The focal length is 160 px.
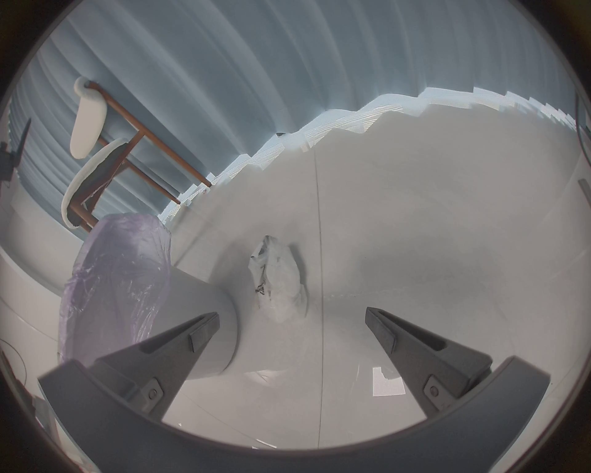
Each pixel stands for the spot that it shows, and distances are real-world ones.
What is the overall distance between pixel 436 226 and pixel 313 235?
0.20m

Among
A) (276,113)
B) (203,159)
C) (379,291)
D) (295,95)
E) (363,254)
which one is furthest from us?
(203,159)

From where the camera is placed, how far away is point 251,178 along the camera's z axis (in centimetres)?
50.2

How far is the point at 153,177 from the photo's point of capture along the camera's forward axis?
658 millimetres

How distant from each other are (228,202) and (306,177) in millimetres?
281

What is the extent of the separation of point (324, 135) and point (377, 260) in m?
0.42

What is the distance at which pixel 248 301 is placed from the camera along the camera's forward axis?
10.58 inches

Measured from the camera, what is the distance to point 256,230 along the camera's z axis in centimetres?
35.3

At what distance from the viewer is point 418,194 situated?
215 mm

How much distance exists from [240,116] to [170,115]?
0.27 metres

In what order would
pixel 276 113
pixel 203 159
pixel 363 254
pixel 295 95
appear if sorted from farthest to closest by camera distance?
1. pixel 203 159
2. pixel 276 113
3. pixel 295 95
4. pixel 363 254

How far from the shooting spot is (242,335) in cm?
23.9

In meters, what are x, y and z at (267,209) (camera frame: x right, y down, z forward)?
(-0.066, -0.065, 0.373)

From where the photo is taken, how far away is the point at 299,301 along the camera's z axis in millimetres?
210

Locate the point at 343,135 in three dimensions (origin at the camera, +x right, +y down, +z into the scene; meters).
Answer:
(0.138, -0.289, 0.395)

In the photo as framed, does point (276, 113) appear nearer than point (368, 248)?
No

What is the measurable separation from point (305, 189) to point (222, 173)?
0.47m

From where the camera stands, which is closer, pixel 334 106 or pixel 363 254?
pixel 363 254

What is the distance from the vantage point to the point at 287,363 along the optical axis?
0.610ft

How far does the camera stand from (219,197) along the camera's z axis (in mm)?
554

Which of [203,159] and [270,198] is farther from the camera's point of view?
[203,159]

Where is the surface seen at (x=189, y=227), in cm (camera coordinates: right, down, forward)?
(-42.4, -3.6, 56.7)

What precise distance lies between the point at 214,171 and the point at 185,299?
0.59 m
